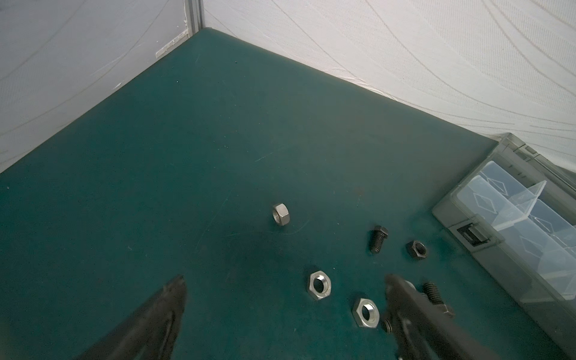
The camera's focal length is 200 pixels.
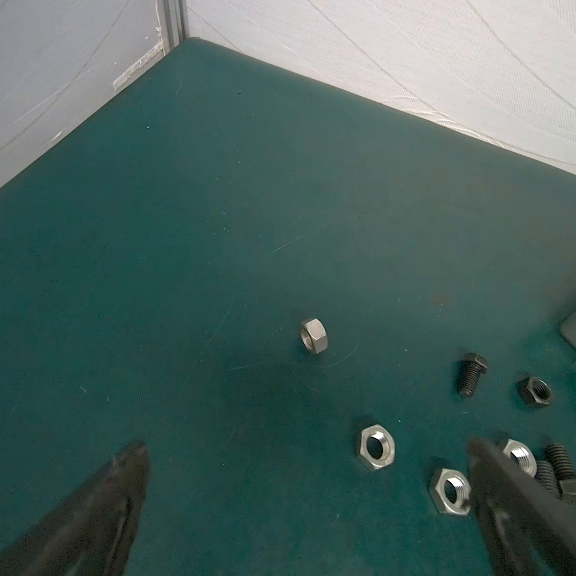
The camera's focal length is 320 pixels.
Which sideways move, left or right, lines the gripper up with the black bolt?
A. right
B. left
A
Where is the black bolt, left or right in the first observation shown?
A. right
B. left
A
